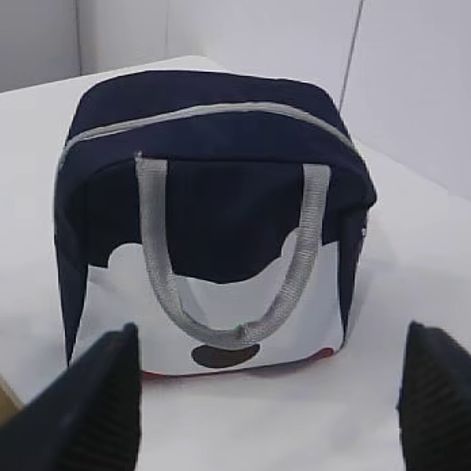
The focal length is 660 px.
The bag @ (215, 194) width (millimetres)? around 241 mm
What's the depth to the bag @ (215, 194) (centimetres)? around 44.0 cm
